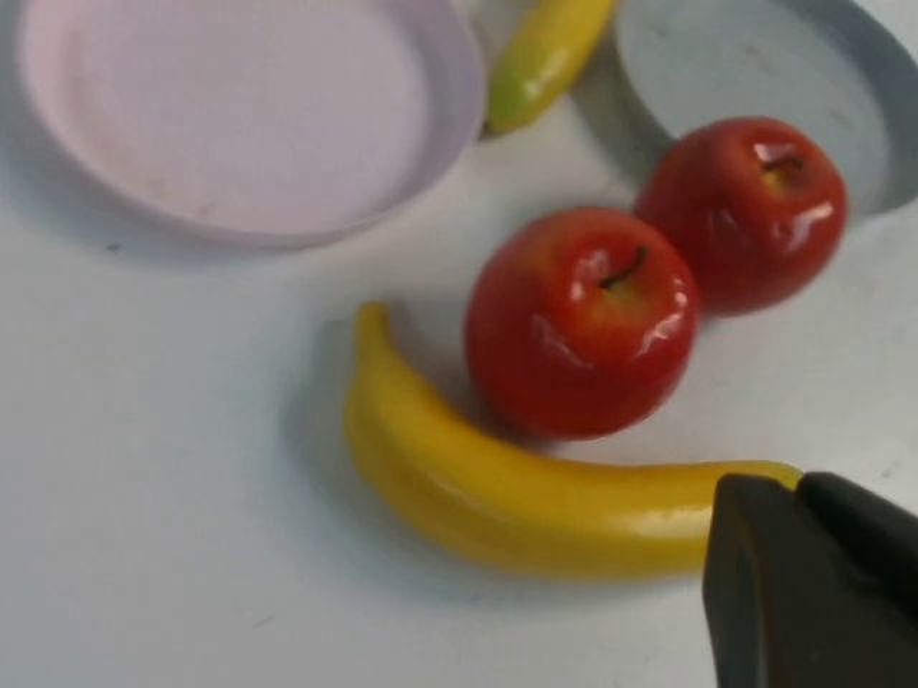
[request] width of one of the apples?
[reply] 74 millimetres.
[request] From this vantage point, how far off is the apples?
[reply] 270 millimetres.
